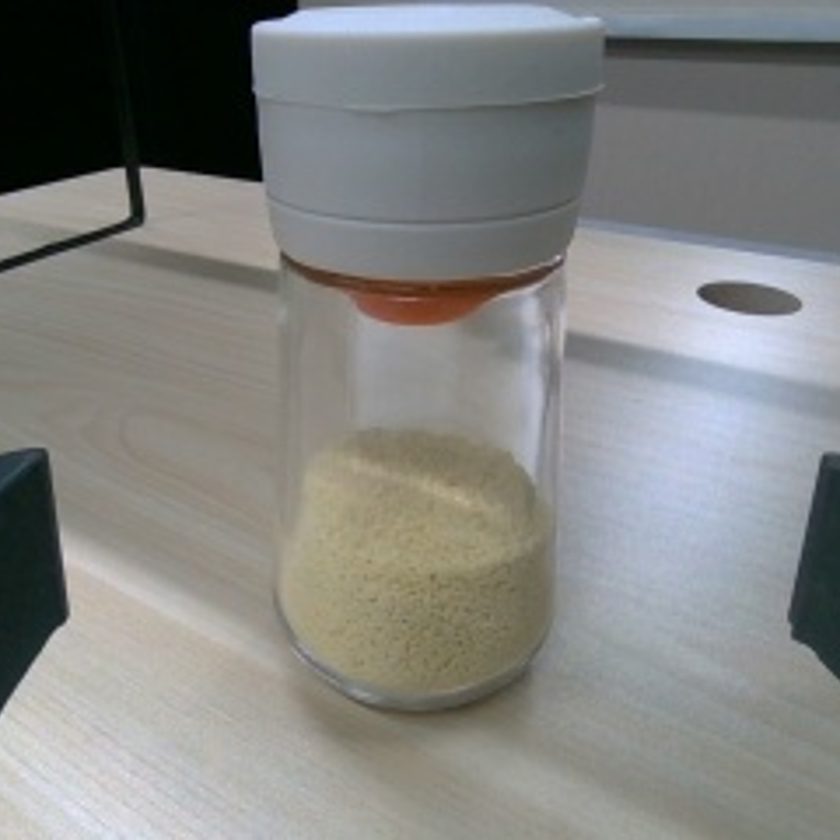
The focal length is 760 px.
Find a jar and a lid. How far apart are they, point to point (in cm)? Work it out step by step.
Jar: pixel (425, 99), depth ≈ 10.1 cm
Lid: pixel (386, 57), depth ≈ 10.0 cm
Gap across the image ≈ 0.7 cm
Depth gap = 10.1 - 10.0 = 0.1 cm
Total distance = √(gap across the image² + depth gap²) = √(0.7² + 0.1²) = 0.7 cm
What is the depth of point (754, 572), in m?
0.204
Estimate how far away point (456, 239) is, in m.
0.111
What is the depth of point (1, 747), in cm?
16.0
